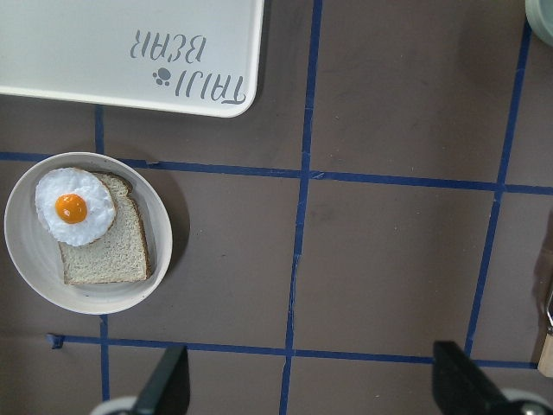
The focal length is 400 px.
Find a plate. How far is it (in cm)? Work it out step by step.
Position in the image: (33, 250)
Endpoints: (27, 171), (149, 294)
Size in the image = √((149 − 27)² + (294 − 171)²) = 173 px
Real size ≈ 19.7 cm
Depth = focal length × real size / size in the image = 400 × 19.7 / 173 = 45.5 cm
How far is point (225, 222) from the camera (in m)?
0.496
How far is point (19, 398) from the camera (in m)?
0.551
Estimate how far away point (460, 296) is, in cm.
51.8
